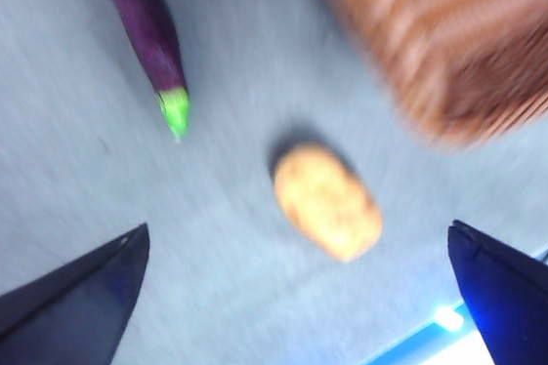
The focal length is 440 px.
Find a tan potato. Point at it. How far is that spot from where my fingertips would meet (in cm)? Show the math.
Where the fingertips would meet: at (300, 237), depth ≈ 13.3 cm
Tan potato: at (322, 198), depth ≈ 30.5 cm
Forward = object depth - fingertip depth = 30.5 - 13.3 = 17.2 cm
Right of the fingertips ≈ 1.6 cm
Down from the fingertips ≈ 0.8 cm
Distance = √(forward² + right² + down²) = √(17.2² + 1.6² + 0.8²) = 17.3 cm
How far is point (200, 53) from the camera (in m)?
0.348
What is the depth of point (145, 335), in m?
0.337
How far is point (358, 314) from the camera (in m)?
0.360
